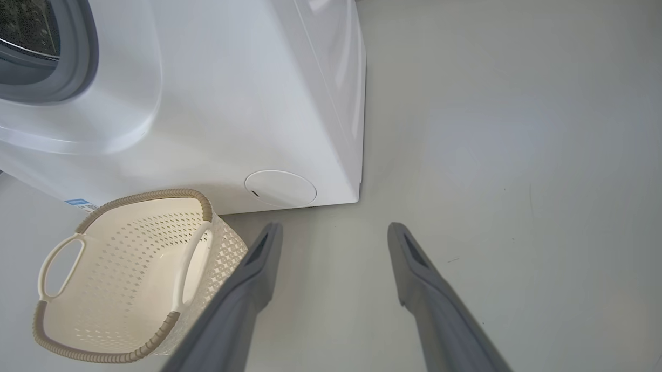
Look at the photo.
### Find the distance between the spot at pixel (246, 175) and the camera. Answer in inches. Leave out the unit.
14.4

### Report the depth value at the spot at pixel (230, 101). Answer in inches. Leave out the unit.
10.0

### What's the depth of the spot at pixel (376, 325) in this frame, in inches? Leave out the unit.
12.7

### From the camera, how far is the spot at pixel (361, 248), in inches? Leave out the unit.
15.2

### what depth is the spot at pixel (301, 365) at
Answer in inches. Leave out the unit.
12.8

### depth of the spot at pixel (190, 33)
Answer in inches. Leave out the unit.
7.9

